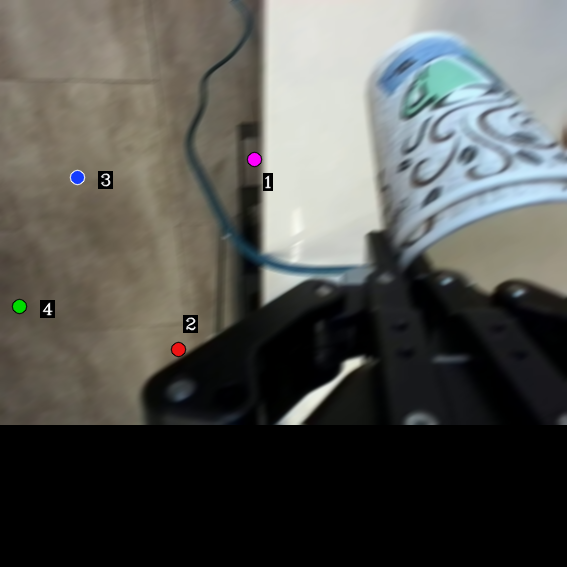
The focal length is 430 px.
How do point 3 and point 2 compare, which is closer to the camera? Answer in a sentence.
Of point 3 and point 2, nearest the camera position is point 3.
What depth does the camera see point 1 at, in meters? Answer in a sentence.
The distance from the camera to point 1 is 1.2 meters.
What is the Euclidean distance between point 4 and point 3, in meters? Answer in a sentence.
The 3D distance between point 4 and point 3 comes to 0.6 meters.
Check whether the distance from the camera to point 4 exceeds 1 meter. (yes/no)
yes
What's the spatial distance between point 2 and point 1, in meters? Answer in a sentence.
The segment joining point 2 and point 1 has a length of 1.0 meters.
